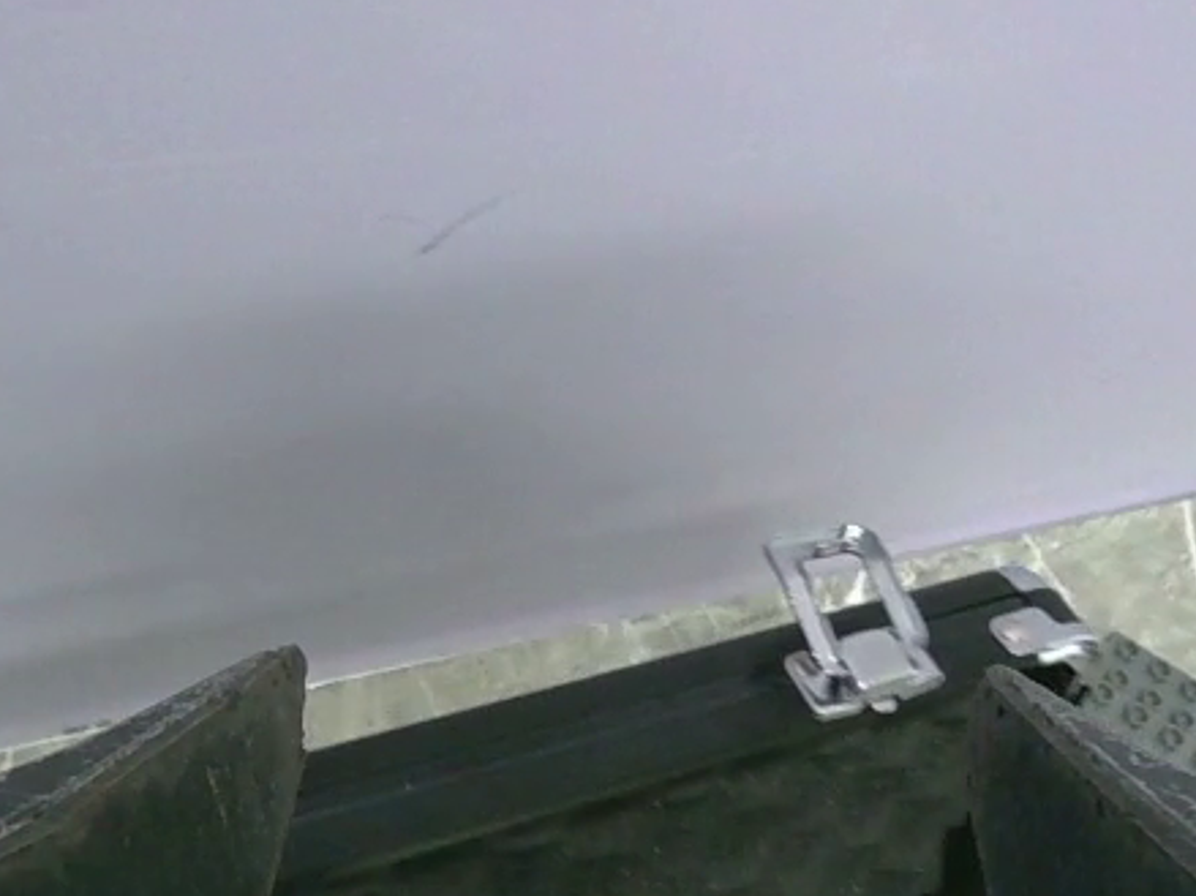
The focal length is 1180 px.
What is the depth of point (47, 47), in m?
0.20
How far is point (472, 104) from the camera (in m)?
0.24
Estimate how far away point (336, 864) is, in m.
0.19
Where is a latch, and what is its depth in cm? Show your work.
Location: (856, 674)
Opposite edges: (835, 531), (871, 710)
Size in the image = sqrt((871 - 835)^2 + (710 - 531)^2) = 183 px
Real size ≈ 3.6 cm
Distance = focal length * real size / size in the image = 1180 * 3.6 / 183 = 23.2 cm
